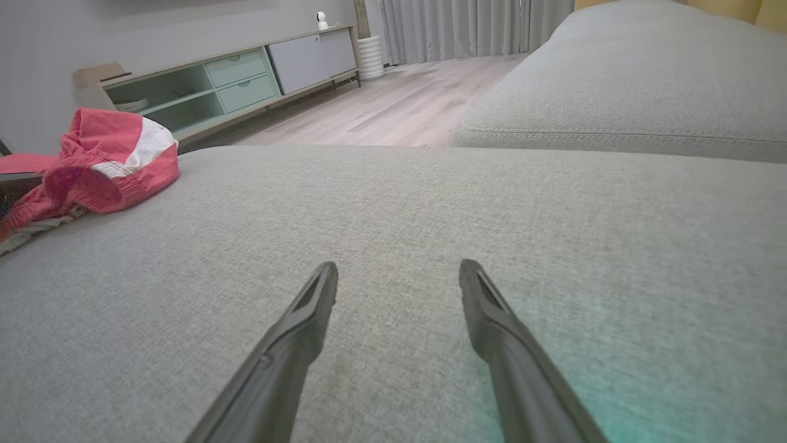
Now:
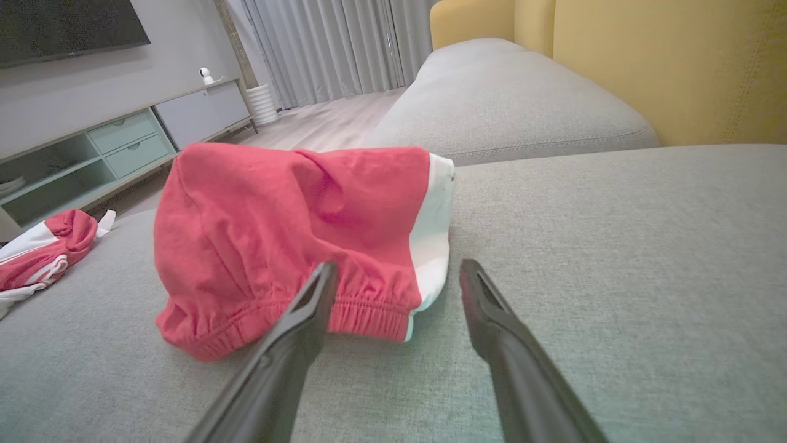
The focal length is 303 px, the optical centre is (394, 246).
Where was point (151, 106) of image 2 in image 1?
[265, 45]
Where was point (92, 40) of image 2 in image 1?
out of view
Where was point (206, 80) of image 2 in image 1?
[321, 25]
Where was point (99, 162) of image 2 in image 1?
[212, 95]
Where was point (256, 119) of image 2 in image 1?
[362, 72]
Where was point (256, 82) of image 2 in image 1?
[368, 33]
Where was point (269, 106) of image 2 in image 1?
[377, 59]
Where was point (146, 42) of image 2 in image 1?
out of view
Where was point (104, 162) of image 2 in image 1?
[216, 95]
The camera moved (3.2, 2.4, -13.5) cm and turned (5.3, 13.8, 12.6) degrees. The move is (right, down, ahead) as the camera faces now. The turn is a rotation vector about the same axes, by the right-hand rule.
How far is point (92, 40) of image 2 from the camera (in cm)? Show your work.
Match in image 1: out of view, so can't triangulate
Depth by eye ~ 177.5 cm
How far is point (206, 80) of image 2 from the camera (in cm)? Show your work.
Match in image 1: (321, 25)
Lens distortion: small
Without the rotation = (321, 25) rotated by (-5.3, -13.8, -12.6) degrees = (197, 74)
Disparity in x = 197 - 206 = -9 px, too small to triangulate
Depth by eye ~ 250.5 cm
